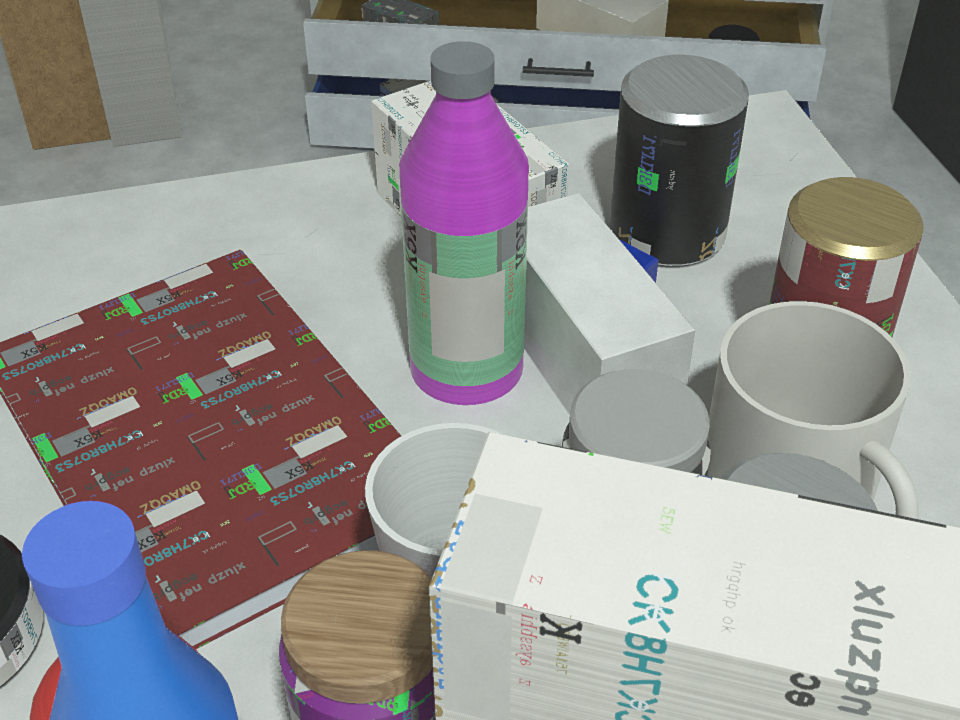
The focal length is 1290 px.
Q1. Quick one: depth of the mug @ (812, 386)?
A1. 66.9 centimeters

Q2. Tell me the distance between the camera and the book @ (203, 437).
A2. 67.4 centimeters

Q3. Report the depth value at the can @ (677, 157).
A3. 74.1 centimeters

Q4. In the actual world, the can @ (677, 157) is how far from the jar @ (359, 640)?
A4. 38.6 centimeters

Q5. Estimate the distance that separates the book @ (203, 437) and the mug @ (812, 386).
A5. 31.8 centimeters

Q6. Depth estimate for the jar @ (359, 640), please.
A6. 46.4 centimeters

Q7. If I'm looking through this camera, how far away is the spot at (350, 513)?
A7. 63.6 centimeters

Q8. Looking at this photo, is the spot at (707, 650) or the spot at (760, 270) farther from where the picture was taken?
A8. The spot at (760, 270)

